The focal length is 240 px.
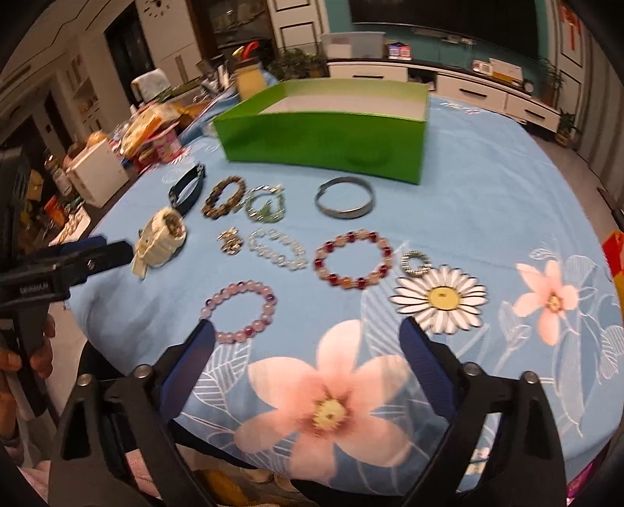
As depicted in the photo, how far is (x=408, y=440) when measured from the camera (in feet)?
0.322

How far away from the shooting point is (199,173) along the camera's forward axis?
30.2 cm

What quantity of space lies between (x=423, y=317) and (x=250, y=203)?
0.201 meters

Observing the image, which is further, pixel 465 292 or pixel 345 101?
pixel 345 101

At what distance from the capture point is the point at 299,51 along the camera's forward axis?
1470 mm

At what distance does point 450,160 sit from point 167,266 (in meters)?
0.356

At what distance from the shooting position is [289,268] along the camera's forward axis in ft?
0.627

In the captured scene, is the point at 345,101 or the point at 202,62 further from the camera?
the point at 202,62

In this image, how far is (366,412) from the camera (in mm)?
116

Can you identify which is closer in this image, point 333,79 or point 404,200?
point 404,200

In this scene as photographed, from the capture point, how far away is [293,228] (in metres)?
0.219

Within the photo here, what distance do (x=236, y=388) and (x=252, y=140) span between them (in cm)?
27.7

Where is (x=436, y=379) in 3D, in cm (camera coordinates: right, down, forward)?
(4.8, 4.7, 7.2)

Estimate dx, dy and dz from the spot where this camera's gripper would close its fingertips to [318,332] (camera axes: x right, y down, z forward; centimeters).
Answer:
(0.5, 1.6, 2.5)

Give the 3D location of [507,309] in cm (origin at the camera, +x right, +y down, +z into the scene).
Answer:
(15.3, 4.2, 13.3)

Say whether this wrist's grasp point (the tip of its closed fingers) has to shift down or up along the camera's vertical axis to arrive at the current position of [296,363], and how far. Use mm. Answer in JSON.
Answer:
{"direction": "down", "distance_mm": 34}

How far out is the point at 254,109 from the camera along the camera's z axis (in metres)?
0.345

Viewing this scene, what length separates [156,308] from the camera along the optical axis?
0.606 ft

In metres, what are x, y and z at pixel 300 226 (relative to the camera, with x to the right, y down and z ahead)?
(-0.007, -0.025, 0.218)

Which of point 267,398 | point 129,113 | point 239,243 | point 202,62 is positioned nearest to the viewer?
point 267,398

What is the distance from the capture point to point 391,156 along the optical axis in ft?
0.724

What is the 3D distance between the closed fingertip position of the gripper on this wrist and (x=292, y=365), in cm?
3.9

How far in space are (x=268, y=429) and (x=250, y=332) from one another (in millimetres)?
68

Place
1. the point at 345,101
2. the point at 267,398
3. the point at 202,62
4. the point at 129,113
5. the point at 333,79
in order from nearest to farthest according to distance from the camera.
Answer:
the point at 267,398 < the point at 333,79 < the point at 345,101 < the point at 202,62 < the point at 129,113

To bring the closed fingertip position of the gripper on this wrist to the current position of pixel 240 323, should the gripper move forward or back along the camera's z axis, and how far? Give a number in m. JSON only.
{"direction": "forward", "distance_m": 0.035}

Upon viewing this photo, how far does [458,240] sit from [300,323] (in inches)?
5.90

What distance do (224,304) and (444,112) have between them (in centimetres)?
51.7
